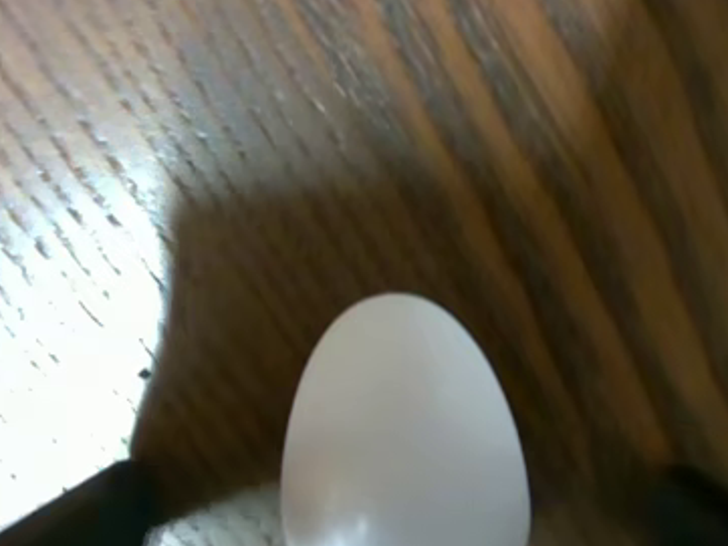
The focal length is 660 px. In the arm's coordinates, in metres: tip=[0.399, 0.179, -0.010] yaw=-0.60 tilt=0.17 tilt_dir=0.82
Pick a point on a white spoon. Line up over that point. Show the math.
White spoon: pixel (404, 478)
Spot straight below the gripper: (387, 499)
Offset right in the image ~ 0.002 m
Offset up in the image ~ 0.006 m
Image right, in the arm's axes = (cos(yaw), sin(yaw)) = (cos(-0.60), sin(-0.60)) = (0.825, -0.565)
Image up, in the arm's axes = (-sin(yaw), cos(yaw)) = (0.565, 0.825)
Move = offset right * image right + offset up * image up = 0.002 * (0.825, -0.565) + 0.006 * (0.565, 0.825) = (0.005, 0.004) m
Target = tip + move = (0.399, 0.179) + (0.005, 0.004) = (0.404, 0.183) m
Length of the move = sqrt(0.005**2 + 0.004**2) = 0.006 m
Lined up before moving (within 0.02 m)? 0.006 < 0.02, so yes
